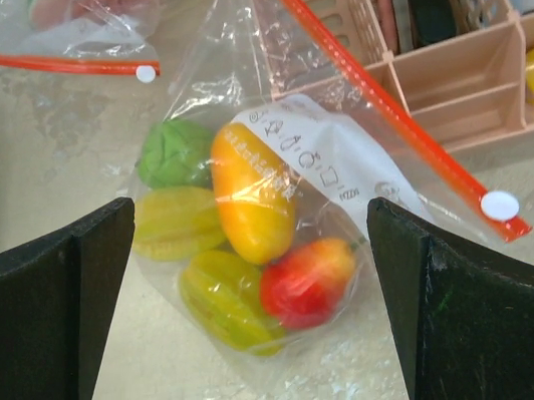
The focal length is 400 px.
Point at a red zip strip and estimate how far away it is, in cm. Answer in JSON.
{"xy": [469, 188], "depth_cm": 19.7}
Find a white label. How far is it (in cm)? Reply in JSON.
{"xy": [321, 143], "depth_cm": 22.5}
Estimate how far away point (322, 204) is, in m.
0.26
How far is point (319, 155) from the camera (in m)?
0.23
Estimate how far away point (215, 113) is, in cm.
32.8
